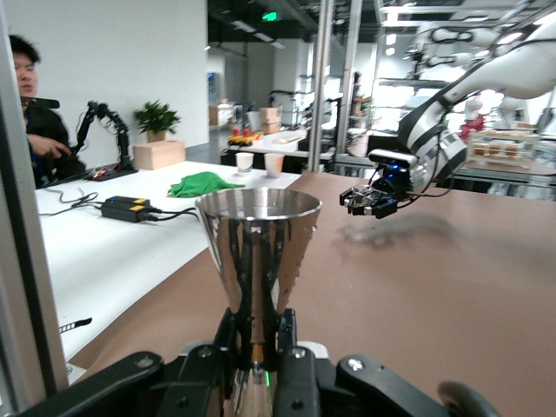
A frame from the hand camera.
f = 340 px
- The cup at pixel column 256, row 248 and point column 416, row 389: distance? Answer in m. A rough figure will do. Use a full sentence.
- The estimated distance from point column 416, row 389 to the cup at pixel column 256, row 248 is 0.06 meters.
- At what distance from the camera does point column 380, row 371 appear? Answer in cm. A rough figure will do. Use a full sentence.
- Seen from the camera, point column 380, row 371 lies at a depth of 11 centimeters.
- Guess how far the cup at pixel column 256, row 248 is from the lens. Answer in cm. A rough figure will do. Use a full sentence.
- The camera sees the cup at pixel column 256, row 248 at a depth of 11 centimeters.
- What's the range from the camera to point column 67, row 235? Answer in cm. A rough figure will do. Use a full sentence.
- The estimated depth of point column 67, row 235 from the camera is 71 centimeters.
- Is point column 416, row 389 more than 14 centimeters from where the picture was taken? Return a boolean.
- False
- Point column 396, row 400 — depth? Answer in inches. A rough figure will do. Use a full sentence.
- In camera coordinates, point column 396, row 400 has a depth of 4 inches.
